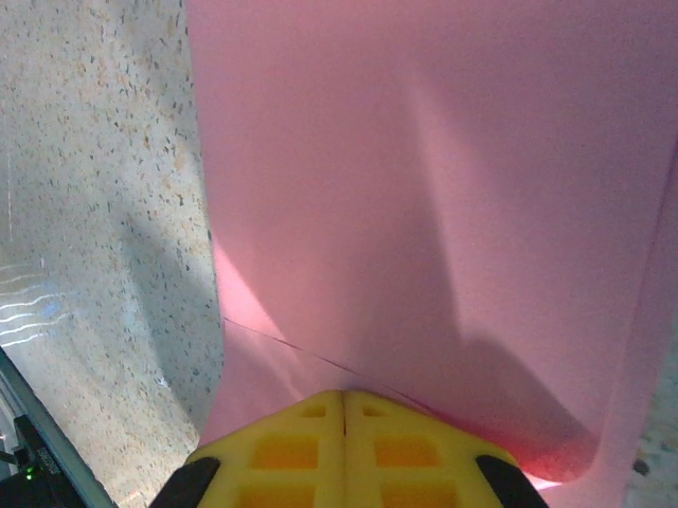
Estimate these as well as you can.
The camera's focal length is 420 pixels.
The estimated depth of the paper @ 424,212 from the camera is 7 centimetres.
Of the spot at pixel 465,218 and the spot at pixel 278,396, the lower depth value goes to the spot at pixel 465,218.
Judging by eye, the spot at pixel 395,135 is 7 centimetres from the camera.
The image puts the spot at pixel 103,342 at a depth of 20 centimetres.
